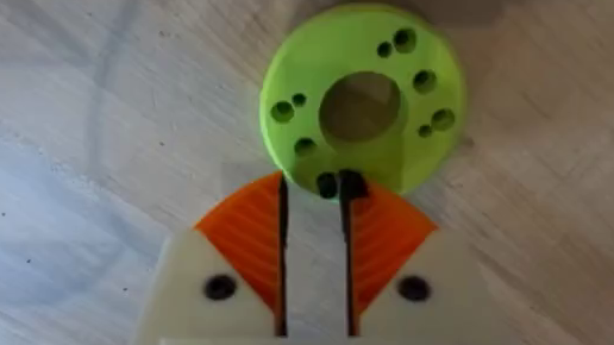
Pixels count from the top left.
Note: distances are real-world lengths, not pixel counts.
### How far is the spot at column 525, row 149 away from the spot at column 608, row 227?
0.073 metres.

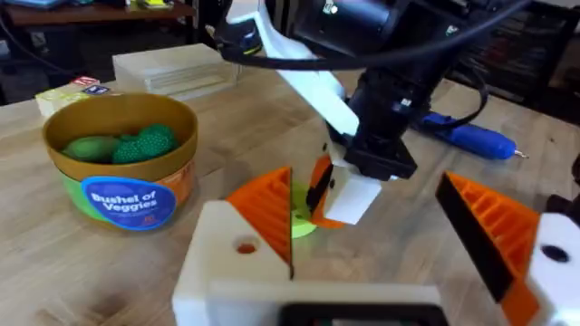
### How far is the spot at column 95, row 216 away from the spot at column 565, row 255?
0.351 metres.

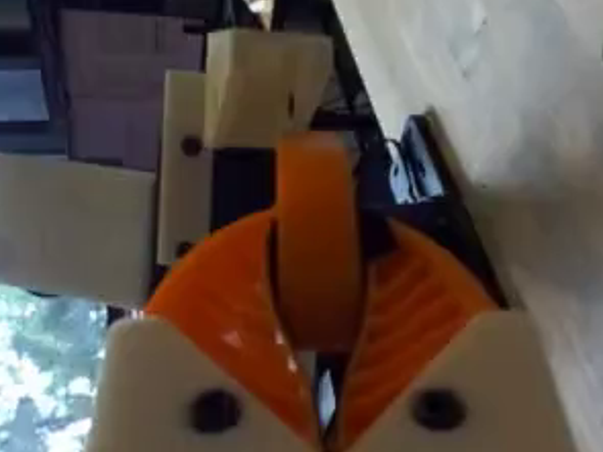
### How far is the spot at column 428, row 93 away from the spot at column 499, row 299?
0.168 metres.

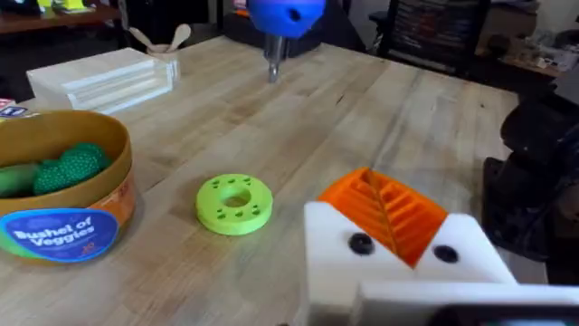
### How far is the spot at column 523, row 47 away from the spot at column 85, row 54?
3.183 metres.

